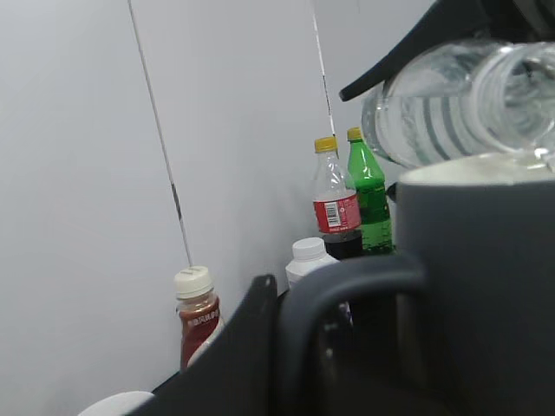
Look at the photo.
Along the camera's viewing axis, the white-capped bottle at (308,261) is 0.503 m out.
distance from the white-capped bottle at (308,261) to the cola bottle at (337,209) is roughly 0.102 m
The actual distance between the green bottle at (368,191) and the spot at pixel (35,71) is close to 0.449 m.
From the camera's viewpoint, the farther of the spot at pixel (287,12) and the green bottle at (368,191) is the spot at pixel (287,12).
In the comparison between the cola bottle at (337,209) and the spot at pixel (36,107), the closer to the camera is the spot at pixel (36,107).
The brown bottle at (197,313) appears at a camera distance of 0.355 m.
